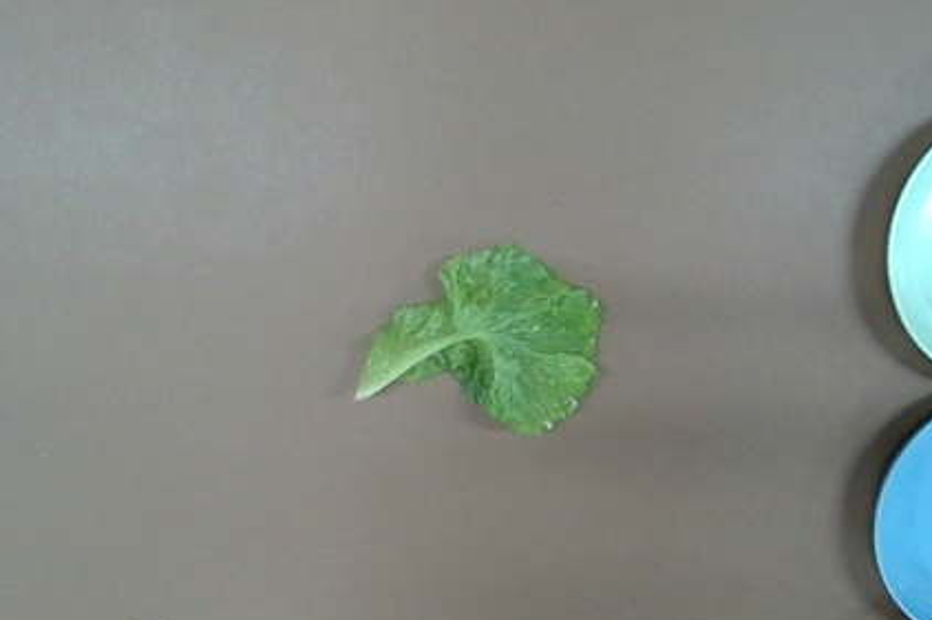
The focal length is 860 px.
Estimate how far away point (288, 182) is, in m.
0.570
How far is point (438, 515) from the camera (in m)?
0.617
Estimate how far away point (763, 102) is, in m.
0.578
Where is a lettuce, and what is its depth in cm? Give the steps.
Position in the image: (513, 329)
Opposite edges: (394, 313), (595, 356)
Size in pixels = sqrt((595 - 394)^2 + (356 - 313)^2) = 206 px
Actual size ≈ 14.1 cm
Depth = focal length * actual size / size in pixels = 860 * 14.1 / 206 = 58.9 cm
